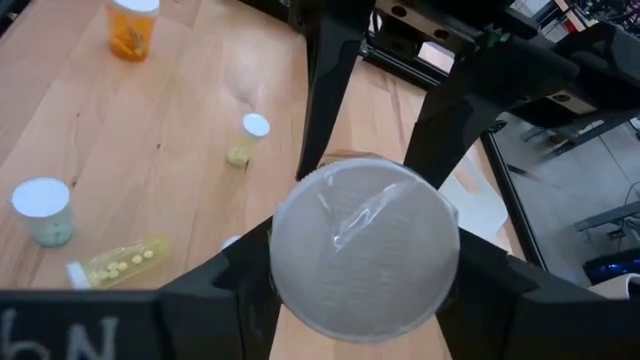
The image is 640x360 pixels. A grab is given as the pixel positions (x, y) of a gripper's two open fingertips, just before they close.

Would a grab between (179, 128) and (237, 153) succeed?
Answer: No

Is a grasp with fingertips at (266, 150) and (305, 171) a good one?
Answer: No

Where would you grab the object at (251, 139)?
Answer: [[225, 129], [266, 154]]

